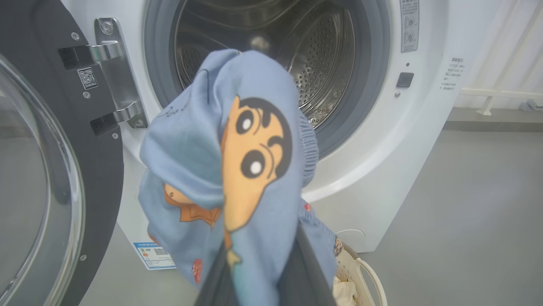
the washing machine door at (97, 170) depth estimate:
25 cm.
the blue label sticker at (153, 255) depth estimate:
48 cm.
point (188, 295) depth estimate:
48 cm.
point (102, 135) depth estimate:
25 cm.
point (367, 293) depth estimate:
38 cm.
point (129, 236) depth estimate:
44 cm.
